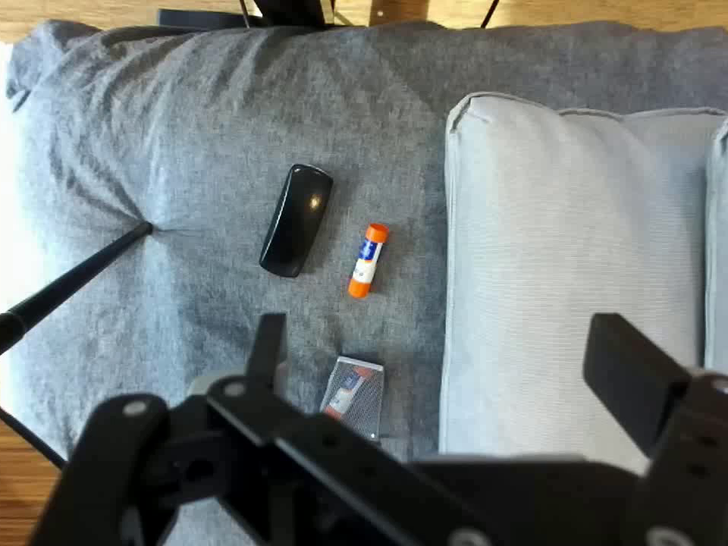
(1) Need to know how much deeper the surface at (76, 103) is than the surface at (528, 493).
A) 352 mm
B) 708 mm
C) 1426 mm
Solution: B)
(2) The black case near (296, 220) is how far from the camera?
A) 760 mm
B) 409 mm
C) 2624 mm
D) 1413 mm
Solution: A)
(3) From this vantage point, how far off is the glue stick near (367, 261)?
A) 753 mm
B) 490 mm
Solution: A)
(4) depth of the surface at (611, 392)
A) 77 mm
B) 150 mm
Solution: B)
(5) the depth at the surface at (431, 312)?
A) 339 mm
B) 793 mm
C) 518 mm
D) 222 mm
Solution: B)
